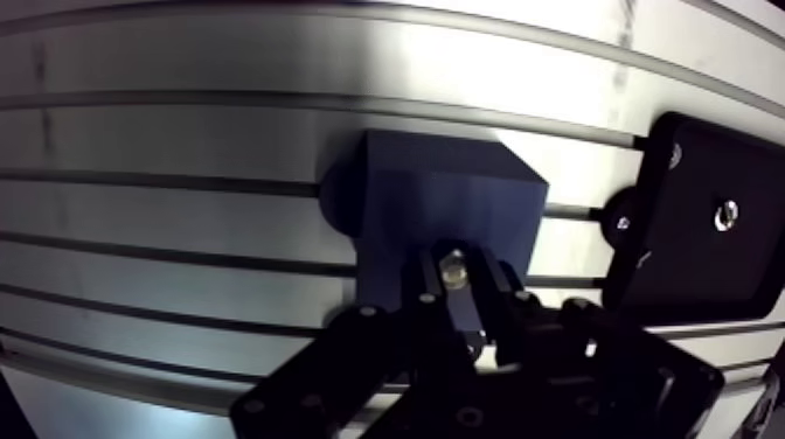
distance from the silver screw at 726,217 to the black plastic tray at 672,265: 5.5cm.
